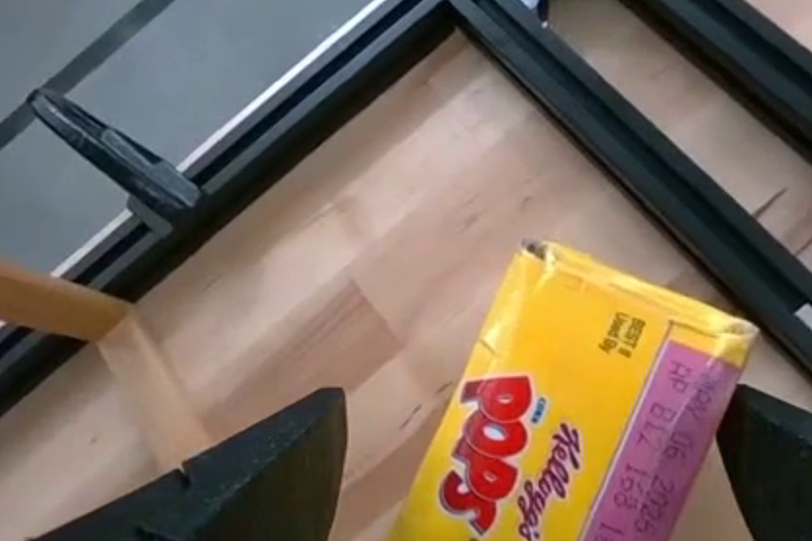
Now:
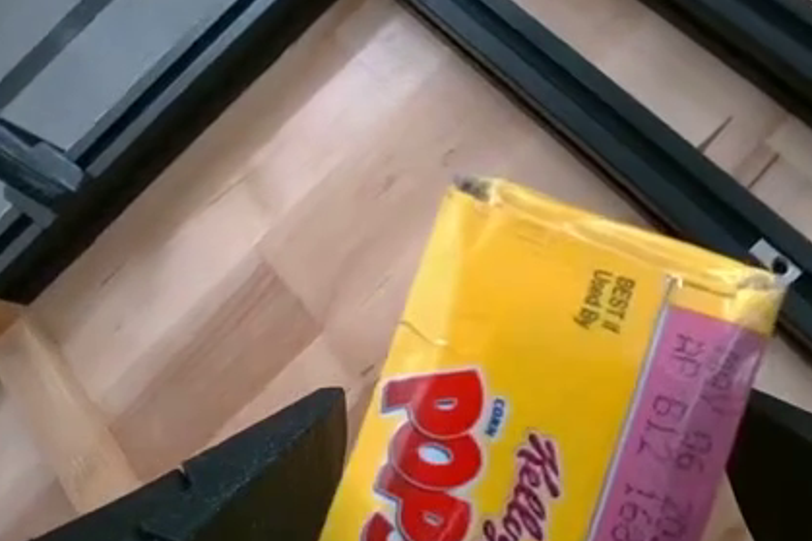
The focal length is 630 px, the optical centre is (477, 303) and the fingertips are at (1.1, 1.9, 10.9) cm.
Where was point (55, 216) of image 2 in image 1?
[172, 228]
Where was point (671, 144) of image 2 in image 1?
[728, 209]
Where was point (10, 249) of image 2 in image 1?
[128, 253]
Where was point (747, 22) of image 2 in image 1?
[805, 108]
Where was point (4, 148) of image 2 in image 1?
[132, 164]
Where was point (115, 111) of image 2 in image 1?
[230, 137]
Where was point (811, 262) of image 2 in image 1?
out of view
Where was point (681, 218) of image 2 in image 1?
[732, 275]
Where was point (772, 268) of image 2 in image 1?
out of view
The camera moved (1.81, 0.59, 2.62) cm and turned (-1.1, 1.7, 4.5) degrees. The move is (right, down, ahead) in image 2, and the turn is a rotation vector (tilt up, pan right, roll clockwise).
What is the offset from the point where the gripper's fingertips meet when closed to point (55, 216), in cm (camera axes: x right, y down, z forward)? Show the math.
In image 1: (172, 228)
Lens distortion: small
Corrected for the turn = (172, 228) rotated by (1.1, -1.7, -4.5) degrees = (142, 240)
Shift in x = 142 − 55 = 87 px
Pixels from centre = 142 − 477 = -335 px
Depth = (focal length × move right − pixels from centre × move ahead) / shift = (630 × 1.81 − (-335) × 2.62) / 87 = (1140.3 − (-877.7)) / 87 = 2018 / 87 = 23.2 cm
Right of the camera ≈ -15.7 cm
Down from the camera ≈ -3.2 cm
Offset = (right, down, depth) − fingertips = (-15.7, -3.2, 23.2) − (1.1, 1.9, 10.9) = (-16.8, -5.1, 12.3) cm
Is that point where the fingertips would close? no
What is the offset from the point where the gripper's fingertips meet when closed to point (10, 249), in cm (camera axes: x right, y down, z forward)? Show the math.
In image 1: (128, 253)
Lens distortion: small
Corrected for the turn = (128, 253) rotated by (1.1, -1.7, -4.5) degrees = (99, 269)
Shift in x = 99 − 10 = 89 px
Pixels from centre = 99 − 477 = -378 px
Depth = (focal length × move right − pixels from centre × move ahead) / shift = (630 × 1.81 − (-378) × 2.62) / 89 = (1140.3 − (-990.36)) / 89 = 2130.66 / 89 = 23.9 cm
Right of the camera ≈ -17.9 cm
Down from the camera ≈ -2.1 cm
Offset = (right, down, depth) − fingertips = (-17.9, -2.1, 23.9) − (1.1, 1.9, 10.9) = (-19.0, -4.0, 13.0) cm
Is that point where the fingertips would close? no
